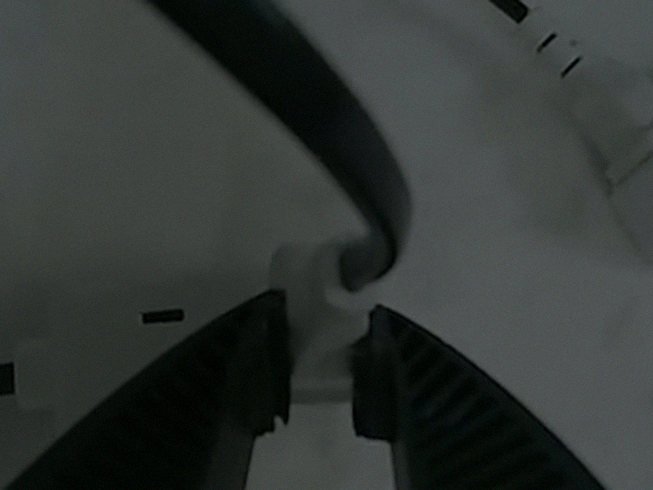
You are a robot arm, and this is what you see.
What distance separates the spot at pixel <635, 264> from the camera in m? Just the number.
0.185
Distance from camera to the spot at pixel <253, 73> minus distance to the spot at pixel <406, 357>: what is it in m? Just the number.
-0.053
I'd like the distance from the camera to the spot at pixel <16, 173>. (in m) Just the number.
0.176
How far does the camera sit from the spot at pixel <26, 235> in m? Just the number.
0.172
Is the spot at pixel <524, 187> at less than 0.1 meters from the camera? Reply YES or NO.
NO
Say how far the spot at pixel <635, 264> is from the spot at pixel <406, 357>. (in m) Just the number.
0.083
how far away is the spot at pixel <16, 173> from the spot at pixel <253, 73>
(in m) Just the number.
0.119
